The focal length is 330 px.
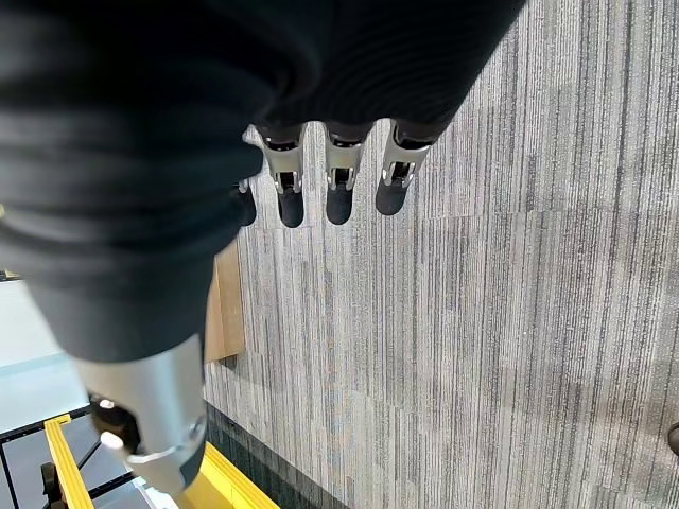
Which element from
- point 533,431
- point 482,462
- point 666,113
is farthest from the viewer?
point 482,462

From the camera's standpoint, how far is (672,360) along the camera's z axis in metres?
0.412

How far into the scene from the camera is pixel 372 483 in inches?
32.01

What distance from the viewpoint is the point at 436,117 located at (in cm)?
8.8

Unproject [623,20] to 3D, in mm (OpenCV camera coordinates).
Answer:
(350, -292, 381)

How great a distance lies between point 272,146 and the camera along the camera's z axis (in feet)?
0.433

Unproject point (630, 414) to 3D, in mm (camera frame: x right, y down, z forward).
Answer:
(414, 194, 448)

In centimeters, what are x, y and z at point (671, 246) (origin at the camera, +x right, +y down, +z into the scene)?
(41.5, -2.9, 39.6)

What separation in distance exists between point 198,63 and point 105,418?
0.063 m

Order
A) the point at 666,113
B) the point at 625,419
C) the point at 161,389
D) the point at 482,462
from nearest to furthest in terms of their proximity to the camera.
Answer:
the point at 161,389
the point at 666,113
the point at 625,419
the point at 482,462

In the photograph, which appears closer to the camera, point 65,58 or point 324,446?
point 65,58

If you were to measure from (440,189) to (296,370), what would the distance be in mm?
621

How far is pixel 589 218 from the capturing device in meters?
0.443

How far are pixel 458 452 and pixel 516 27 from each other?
0.701 m

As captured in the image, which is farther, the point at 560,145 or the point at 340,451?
the point at 340,451

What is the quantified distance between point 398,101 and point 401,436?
777 millimetres

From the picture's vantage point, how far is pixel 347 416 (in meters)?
0.830

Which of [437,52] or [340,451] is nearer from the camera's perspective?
[437,52]

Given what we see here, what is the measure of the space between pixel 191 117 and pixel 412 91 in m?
0.051

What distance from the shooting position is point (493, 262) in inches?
20.98

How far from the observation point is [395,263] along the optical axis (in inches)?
25.88

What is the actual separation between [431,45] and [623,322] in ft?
1.780

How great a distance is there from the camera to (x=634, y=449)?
0.450m
